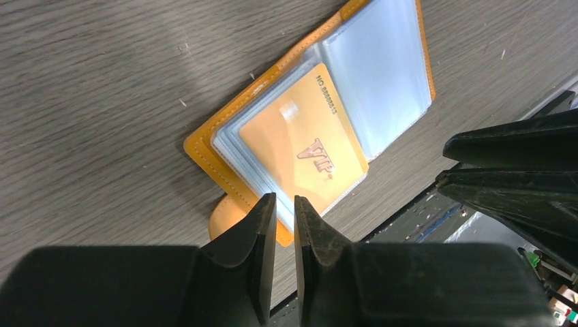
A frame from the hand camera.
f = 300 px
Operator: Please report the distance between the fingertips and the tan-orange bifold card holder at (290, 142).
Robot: 30 mm
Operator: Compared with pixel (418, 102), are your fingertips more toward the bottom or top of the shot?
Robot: bottom
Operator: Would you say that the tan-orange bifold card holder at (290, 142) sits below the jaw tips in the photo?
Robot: no
